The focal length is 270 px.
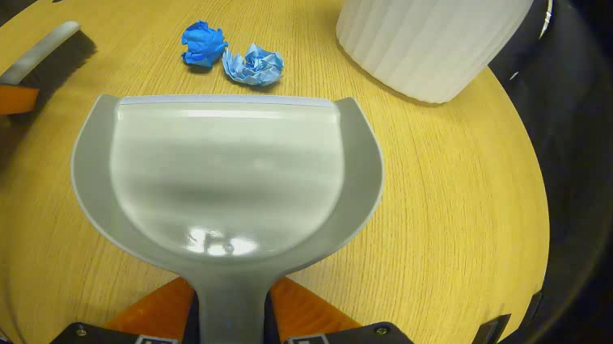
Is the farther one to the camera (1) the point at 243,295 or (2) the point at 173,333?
(1) the point at 243,295

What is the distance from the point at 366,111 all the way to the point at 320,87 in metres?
0.06

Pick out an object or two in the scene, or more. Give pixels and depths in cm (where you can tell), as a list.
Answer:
- wooden desktop (437, 203)
- dustpan (227, 178): 16.7 cm
- white bin (430, 1)

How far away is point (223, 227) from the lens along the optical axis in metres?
0.15

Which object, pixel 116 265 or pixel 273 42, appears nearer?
pixel 116 265

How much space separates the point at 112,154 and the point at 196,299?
0.424ft

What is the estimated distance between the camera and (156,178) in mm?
152

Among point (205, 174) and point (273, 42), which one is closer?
point (205, 174)

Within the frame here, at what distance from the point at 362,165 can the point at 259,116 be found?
0.280ft

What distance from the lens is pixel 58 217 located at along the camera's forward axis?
0.13 m

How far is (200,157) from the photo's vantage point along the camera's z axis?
0.546 feet

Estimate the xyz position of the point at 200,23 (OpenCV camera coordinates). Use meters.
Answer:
(-0.095, -0.173, 0.205)

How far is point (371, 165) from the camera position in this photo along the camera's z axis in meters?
0.17

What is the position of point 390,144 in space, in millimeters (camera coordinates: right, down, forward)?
(88, -30, 257)

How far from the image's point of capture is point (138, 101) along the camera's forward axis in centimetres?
16.2

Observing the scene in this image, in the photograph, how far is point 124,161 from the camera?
5.82 inches

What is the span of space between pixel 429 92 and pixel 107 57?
394 mm

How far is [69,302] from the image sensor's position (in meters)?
0.11
